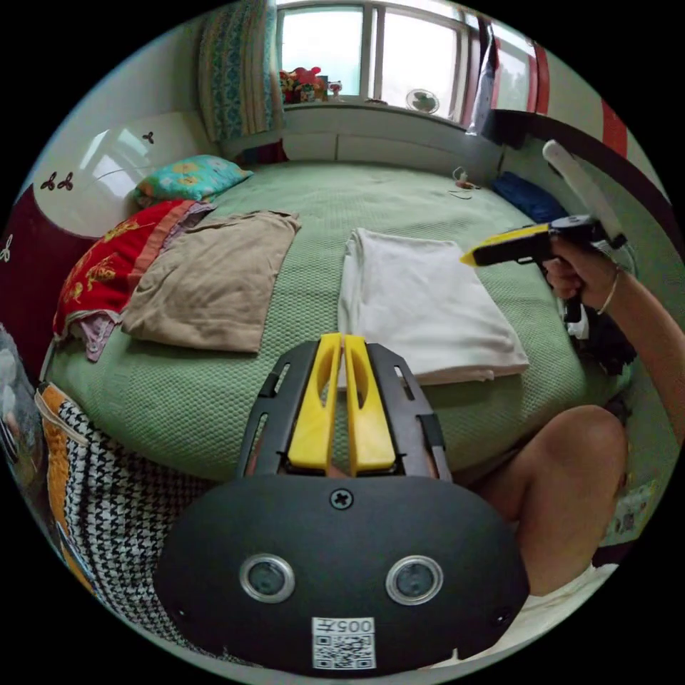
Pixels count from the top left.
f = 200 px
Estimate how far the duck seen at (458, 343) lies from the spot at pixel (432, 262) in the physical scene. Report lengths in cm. no duck in view
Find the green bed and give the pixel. (399, 193)
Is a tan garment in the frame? yes
